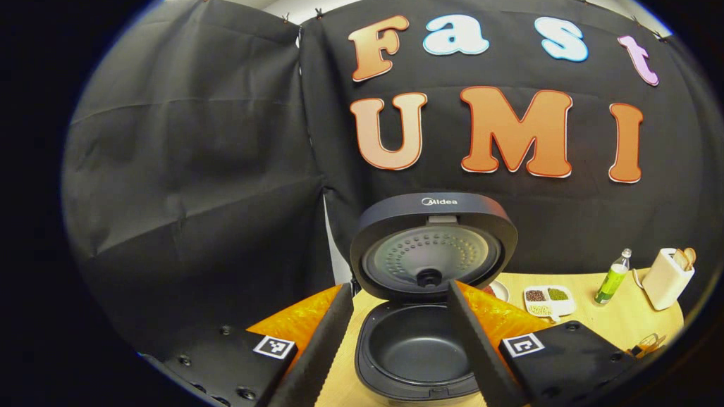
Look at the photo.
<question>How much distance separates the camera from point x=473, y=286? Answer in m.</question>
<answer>~0.318 metres</answer>
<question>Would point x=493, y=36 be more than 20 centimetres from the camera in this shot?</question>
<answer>Yep</answer>
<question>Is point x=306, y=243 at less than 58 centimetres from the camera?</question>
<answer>Nope</answer>
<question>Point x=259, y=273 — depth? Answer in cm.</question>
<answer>~75.7 centimetres</answer>
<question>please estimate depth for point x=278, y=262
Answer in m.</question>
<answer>~0.860 metres</answer>
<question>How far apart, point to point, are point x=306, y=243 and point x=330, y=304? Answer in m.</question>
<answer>~0.941 metres</answer>
